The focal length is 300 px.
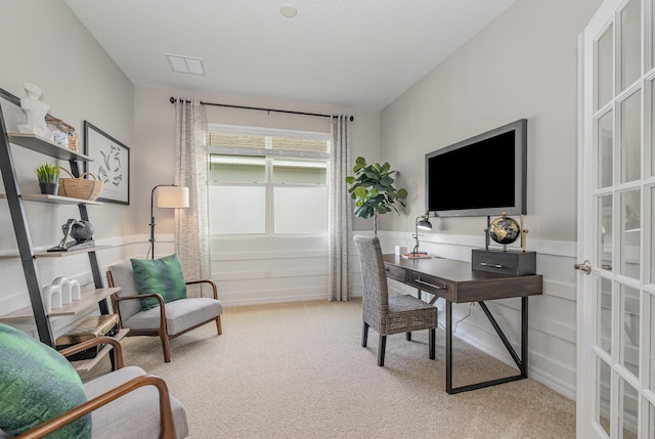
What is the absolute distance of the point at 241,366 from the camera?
2.38 metres

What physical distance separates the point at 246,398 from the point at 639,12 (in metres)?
2.65

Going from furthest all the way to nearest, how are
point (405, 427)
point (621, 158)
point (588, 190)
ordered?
1. point (405, 427)
2. point (588, 190)
3. point (621, 158)

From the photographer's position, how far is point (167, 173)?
3.84 m

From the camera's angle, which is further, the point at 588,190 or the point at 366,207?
the point at 366,207

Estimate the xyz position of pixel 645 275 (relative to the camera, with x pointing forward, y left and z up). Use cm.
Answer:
(102, -107, -19)

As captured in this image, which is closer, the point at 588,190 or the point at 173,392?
the point at 588,190

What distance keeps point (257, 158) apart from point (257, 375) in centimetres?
284

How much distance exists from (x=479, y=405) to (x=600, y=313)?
93 centimetres

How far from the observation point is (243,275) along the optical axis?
4.09m

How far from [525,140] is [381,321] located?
1.71m

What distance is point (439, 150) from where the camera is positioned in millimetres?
3141

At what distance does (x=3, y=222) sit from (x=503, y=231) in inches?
121

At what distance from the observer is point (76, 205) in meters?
2.34

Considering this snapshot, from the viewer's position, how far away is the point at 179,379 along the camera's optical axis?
219cm

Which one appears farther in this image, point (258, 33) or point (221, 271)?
point (221, 271)

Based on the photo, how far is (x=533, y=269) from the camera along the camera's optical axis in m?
2.06

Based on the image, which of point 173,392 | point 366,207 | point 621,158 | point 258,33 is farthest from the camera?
point 366,207

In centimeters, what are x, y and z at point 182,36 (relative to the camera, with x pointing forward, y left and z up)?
(273, 130, 165)

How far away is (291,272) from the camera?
4277mm

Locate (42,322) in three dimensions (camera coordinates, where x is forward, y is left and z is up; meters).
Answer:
(1.58, 1.48, -0.54)

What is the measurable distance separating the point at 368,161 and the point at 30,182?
3.71 m

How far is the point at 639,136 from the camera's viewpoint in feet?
3.51
